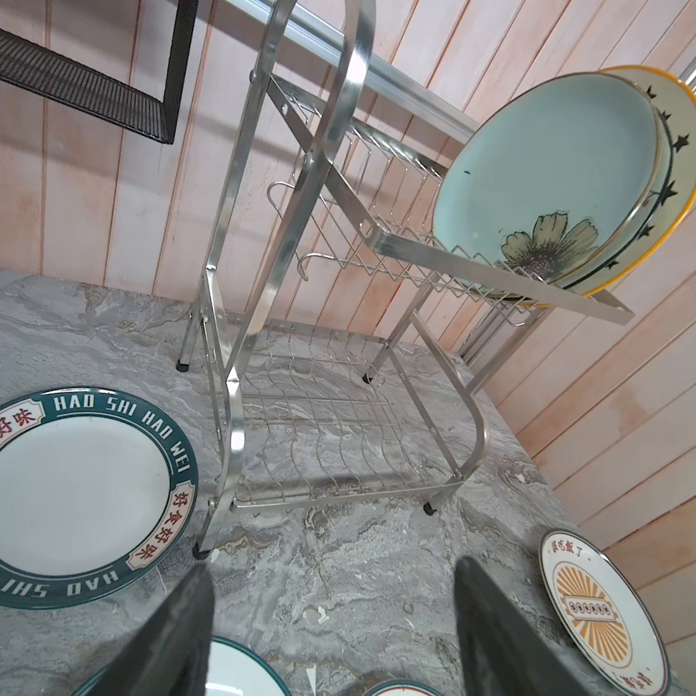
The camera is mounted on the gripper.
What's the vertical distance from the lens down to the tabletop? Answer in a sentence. The lens's height over the tabletop is 382 millimetres.
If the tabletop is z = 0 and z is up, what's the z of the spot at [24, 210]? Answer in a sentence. The spot at [24, 210] is 79 millimetres above the tabletop.
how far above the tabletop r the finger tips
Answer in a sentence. To bring its tips level with the tabletop, the hand must descend 293 millimetres.
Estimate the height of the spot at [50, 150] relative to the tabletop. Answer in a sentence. Relative to the tabletop, the height of the spot at [50, 150] is 155 millimetres.
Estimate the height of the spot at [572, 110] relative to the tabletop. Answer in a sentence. Relative to the tabletop, the height of the spot at [572, 110] is 422 millimetres.
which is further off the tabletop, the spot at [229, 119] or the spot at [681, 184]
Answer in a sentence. Of the spot at [229, 119] and the spot at [681, 184], the spot at [681, 184] is higher.
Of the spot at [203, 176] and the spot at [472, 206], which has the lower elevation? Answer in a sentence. Of the spot at [203, 176] and the spot at [472, 206], the spot at [203, 176] is lower.
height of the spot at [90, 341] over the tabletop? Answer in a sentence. The spot at [90, 341] is 0 millimetres above the tabletop.
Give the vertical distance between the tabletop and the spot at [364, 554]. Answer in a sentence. The spot at [364, 554] is 0 millimetres above the tabletop.
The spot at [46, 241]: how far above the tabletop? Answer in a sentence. The spot at [46, 241] is 47 millimetres above the tabletop.
